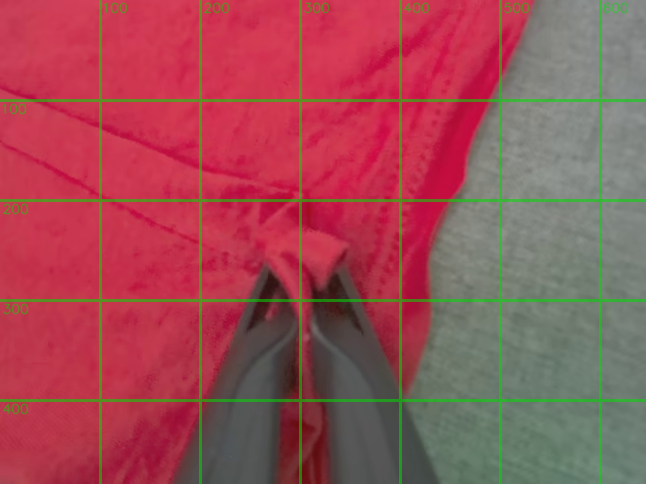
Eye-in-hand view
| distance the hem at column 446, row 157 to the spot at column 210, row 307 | 0.060 m |
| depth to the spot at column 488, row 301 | 0.099 m |
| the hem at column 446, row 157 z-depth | 0.104 m |
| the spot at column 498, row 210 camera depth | 0.103 m |
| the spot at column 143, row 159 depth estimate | 0.110 m |
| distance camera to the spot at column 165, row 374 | 0.099 m |
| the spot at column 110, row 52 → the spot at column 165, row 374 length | 0.082 m |
